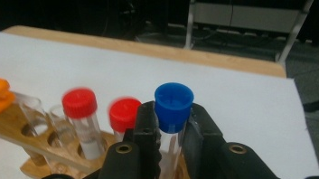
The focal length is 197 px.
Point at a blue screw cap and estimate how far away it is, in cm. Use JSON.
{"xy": [173, 106], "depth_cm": 8.0}
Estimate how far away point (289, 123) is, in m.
0.275
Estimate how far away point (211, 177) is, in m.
0.079
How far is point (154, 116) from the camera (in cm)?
8.6
